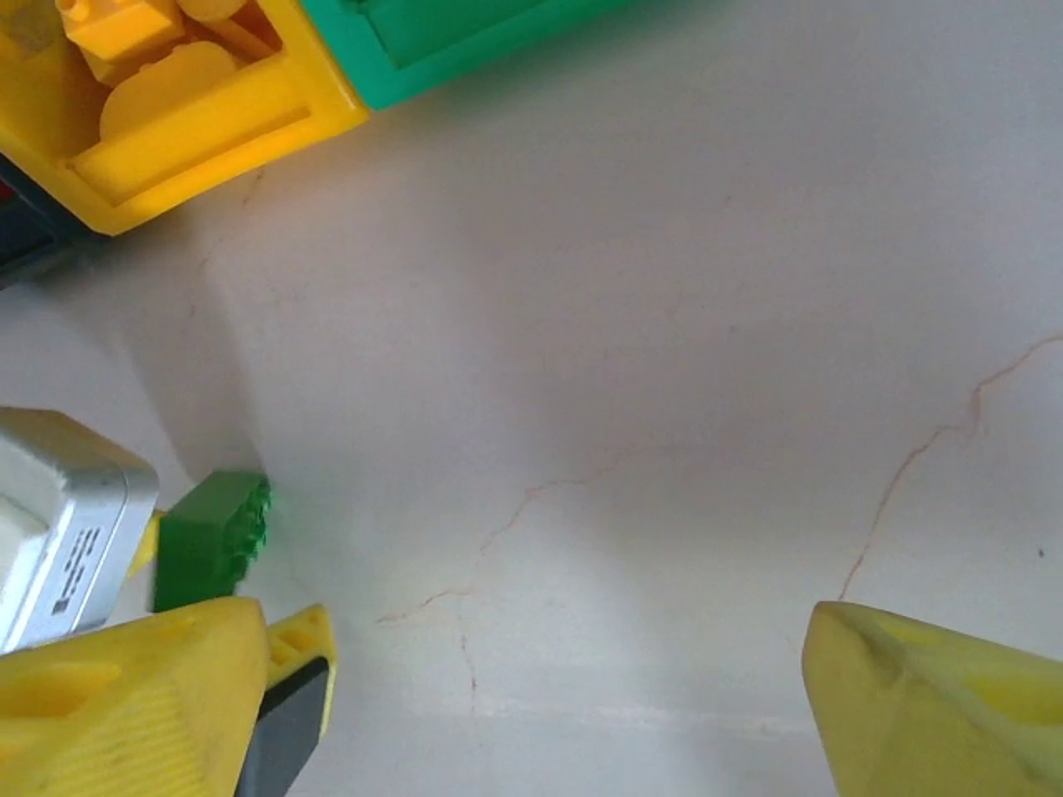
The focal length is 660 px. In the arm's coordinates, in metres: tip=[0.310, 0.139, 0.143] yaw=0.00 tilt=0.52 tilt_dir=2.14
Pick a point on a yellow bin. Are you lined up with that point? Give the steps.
Yellow bin: pixel (286, 100)
Going straight down, the gripper lands at: (651, 489)
Gap right in the image ~ -0.112 m
Gap up in the image ~ 0.125 m
Image right, in the arm's axes = (cos(yaw), sin(yaw)) = (cos(0.00), sin(0.00)) = (1.000, 0.000)
Image up, in the arm's axes = (-sin(yaw), cos(yaw)) = (0.000, 1.000)
Move = gap right * image right + gap up * image up = -0.112 * (1.000, 0.000) + 0.125 * (0.000, 1.000) = (-0.112, 0.125) m
Target = tip + move = (0.310, 0.139) + (-0.112, 0.125) = (0.198, 0.264) m
Distance to move = sqrt((-0.112)**2 + 0.125**2) = 0.168 m
Lined up (within 0.02 m)? 0.168 >= 0.02, so no
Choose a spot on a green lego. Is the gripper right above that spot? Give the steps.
Green lego: pixel (211, 535)
Going straight down, the gripper lands at: (651, 489)
Gap right in the image ~ -0.142 m
Gap up in the image ~ -0.018 m
Image right, in the arm's axes = (cos(yaw), sin(yaw)) = (cos(0.00), sin(0.00)) = (1.000, 0.000)
Image up, in the arm's axes = (-sin(yaw), cos(yaw)) = (0.000, 1.000)
Move = gap right * image right + gap up * image up = -0.142 * (1.000, 0.000) + (-0.018) * (0.000, 1.000) = (-0.142, -0.018) m
Target = tip + move = (0.310, 0.139) + (-0.142, -0.018) = (0.168, 0.121) m
Distance to move = sqrt((-0.142)**2 + (-0.018)**2) = 0.143 m
Lined up (within 0.02 m)? 0.143 >= 0.02, so no
